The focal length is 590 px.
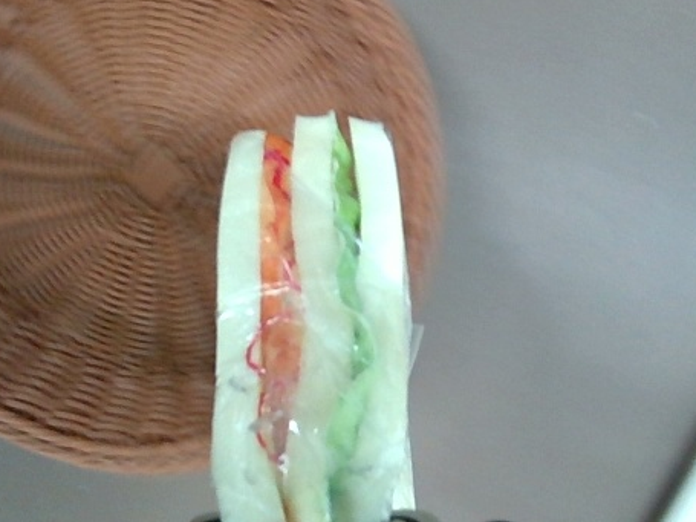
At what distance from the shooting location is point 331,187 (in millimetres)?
151

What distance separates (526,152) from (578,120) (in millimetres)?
34

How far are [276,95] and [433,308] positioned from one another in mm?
147

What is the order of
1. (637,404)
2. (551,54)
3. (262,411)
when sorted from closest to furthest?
(262,411) → (551,54) → (637,404)

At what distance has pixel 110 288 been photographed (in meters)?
0.34

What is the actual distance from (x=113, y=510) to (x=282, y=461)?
0.30 metres

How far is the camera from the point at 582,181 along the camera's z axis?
1.070 feet

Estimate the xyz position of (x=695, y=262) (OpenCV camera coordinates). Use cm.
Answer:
(20.2, 0.1, 32.7)

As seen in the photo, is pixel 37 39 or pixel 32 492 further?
pixel 32 492

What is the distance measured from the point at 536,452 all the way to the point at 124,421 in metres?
0.23

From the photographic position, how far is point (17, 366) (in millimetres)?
333

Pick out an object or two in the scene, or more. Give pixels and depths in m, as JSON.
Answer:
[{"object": "sandwich", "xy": [311, 363], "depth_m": 0.134}]

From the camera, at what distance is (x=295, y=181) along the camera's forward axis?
0.497 feet

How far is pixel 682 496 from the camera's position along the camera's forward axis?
13.56 inches

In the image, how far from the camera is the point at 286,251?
0.14m

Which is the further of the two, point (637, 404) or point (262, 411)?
point (637, 404)

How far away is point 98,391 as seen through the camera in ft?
1.10

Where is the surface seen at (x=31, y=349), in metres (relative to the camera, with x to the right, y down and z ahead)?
(-0.172, 0.048, 0.341)
